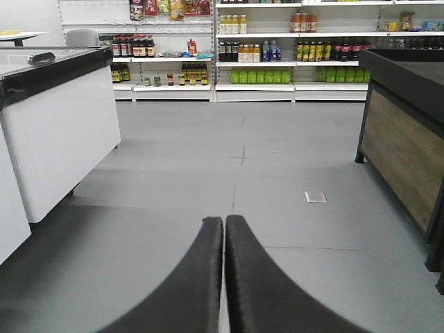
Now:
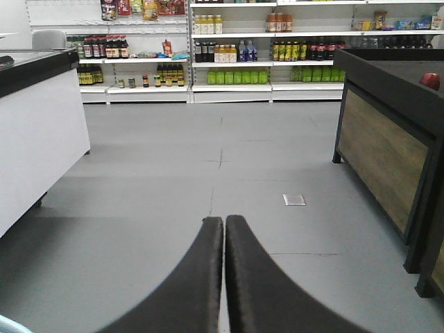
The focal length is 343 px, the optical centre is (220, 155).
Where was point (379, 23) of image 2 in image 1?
[406, 24]
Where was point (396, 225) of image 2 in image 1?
[418, 224]
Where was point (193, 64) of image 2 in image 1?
[217, 63]
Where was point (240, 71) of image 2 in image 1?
[263, 70]
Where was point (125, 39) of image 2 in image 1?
[151, 39]
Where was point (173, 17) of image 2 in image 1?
[198, 17]
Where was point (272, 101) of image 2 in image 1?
[294, 101]
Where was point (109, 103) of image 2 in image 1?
[135, 100]
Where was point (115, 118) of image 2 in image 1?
[141, 115]
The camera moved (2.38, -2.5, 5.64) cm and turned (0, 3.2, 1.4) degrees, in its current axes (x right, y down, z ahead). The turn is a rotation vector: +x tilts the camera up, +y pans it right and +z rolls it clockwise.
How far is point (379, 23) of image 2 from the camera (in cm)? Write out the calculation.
Match in image 1: (406, 24)
Lens distortion: small
Corrected for the turn = (406, 24) rotated by (0, -3.2, -1.4) degrees = (379, 23)
Parallax in x = 379 - 379 = 0 px, too small to triangulate
Depth by eye: about 383.4 cm
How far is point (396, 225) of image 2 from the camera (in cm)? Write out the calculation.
Match in image 1: (418, 224)
Lens distortion: small
Corrected for the turn = (418, 224) rotated by (0, -3.2, -1.4) degrees = (395, 217)
Parallax in y = 217 - 225 = -8 px, too small to triangulate
Depth by eye: about 153.5 cm
